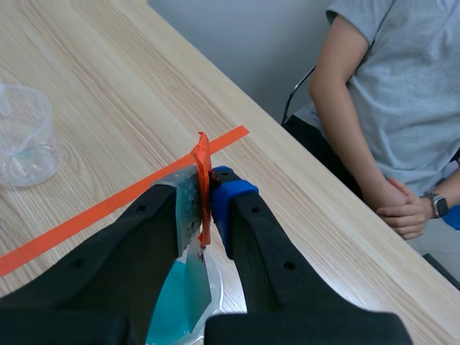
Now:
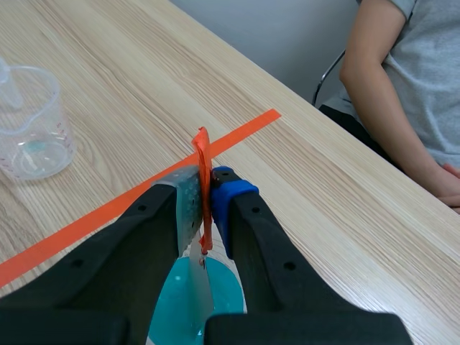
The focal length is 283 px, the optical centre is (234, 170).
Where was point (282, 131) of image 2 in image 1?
[249, 147]
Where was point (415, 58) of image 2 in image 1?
[374, 81]
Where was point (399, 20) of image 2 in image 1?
[363, 46]
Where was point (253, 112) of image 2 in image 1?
[224, 127]
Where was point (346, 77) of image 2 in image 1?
[314, 93]
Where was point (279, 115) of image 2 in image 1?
[248, 132]
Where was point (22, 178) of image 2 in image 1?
[12, 184]
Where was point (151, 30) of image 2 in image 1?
[134, 40]
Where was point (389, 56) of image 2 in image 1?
[353, 77]
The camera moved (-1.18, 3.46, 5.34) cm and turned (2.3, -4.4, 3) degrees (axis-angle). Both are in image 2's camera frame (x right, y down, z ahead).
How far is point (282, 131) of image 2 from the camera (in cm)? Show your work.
Match in image 1: (249, 147)
Lens distortion: small
Without the rotation = (249, 147) rotated by (-2.3, 4.4, -3) degrees = (270, 157)
Disparity in y = 157 − 131 = 26 px
Pixels from centre = 157 − 170 = -13 px
Depth = (focal length × move down − pixels from centre × move ahead) / disparity = (283 × 3.46 − (-13) × 5.34) / 26 = (979.18 − (-69.42)) / 26 = 1048.6 / 26 = 40.3 cm
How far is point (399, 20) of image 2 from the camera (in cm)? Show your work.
Match in image 1: (363, 46)
Lens distortion: small
Without the rotation = (363, 46) rotated by (-2.3, 4.4, -3) degrees = (381, 48)
Disparity in y = 48 − 20 = 28 px
Pixels from centre = 48 − 170 = -122 px
Depth = (focal length × move down − pixels from centre × move ahead) / disparity = (283 × 3.46 − (-122) × 5.34) / 28 = (979.18 − (-651.48)) / 28 = 1630.66 / 28 = 58.2 cm
